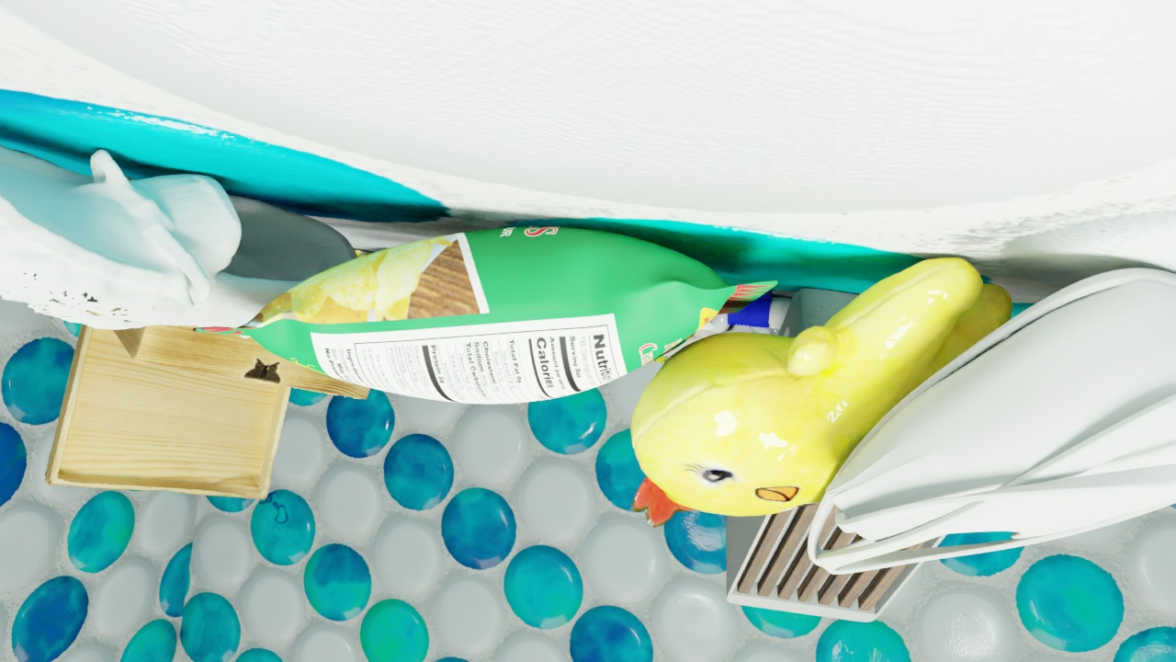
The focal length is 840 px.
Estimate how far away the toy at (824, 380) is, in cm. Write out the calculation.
Edges: (632, 445), (1011, 310)
Actual span ~ 19.8 cm
Span in the image = sqrt((1011 - 632)**2 + (445 - 310)**2) = 402 px
Depth = focal length * actual span / span in the image = 840 * 19.8 / 402 = 41.4 cm
